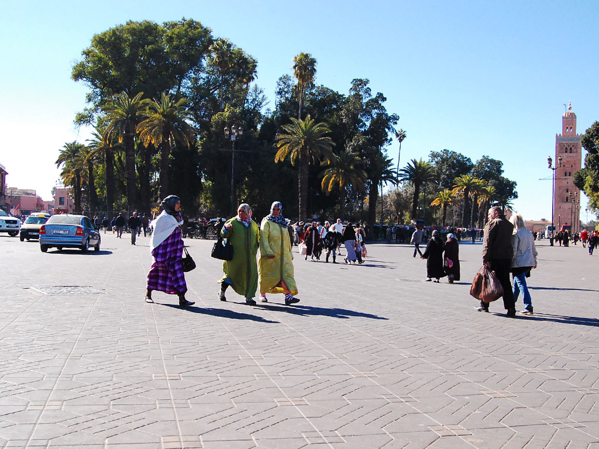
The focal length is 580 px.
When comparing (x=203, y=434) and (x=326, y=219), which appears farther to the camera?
(x=326, y=219)

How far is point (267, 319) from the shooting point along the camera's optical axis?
316 inches

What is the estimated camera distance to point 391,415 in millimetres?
4051

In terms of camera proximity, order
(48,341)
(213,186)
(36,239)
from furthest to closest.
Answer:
(213,186) > (36,239) > (48,341)

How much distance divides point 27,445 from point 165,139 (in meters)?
43.2

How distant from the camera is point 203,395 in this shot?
14.4 feet

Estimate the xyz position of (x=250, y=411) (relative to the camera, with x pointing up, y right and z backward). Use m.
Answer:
(-1.31, -0.35, -4.06)

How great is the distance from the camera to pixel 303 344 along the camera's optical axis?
20.9ft

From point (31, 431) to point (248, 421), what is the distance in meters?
1.33

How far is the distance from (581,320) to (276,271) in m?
4.76

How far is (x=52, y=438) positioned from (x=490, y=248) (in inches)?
276

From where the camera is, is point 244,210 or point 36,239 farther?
point 36,239

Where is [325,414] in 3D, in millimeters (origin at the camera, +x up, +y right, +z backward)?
(-1321, 181, -4035)

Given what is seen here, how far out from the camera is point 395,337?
6.96 metres

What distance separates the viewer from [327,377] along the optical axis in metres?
5.02

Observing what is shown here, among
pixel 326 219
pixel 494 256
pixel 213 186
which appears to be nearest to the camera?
pixel 494 256

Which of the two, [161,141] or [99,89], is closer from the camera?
[161,141]

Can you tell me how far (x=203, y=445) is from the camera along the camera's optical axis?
3432mm

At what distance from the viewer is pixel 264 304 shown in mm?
9578

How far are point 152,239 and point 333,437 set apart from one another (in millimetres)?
6290

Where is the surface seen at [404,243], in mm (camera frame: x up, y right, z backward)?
(-1762, 9732, -53906)

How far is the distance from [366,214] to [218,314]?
231 feet

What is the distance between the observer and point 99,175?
70.0m
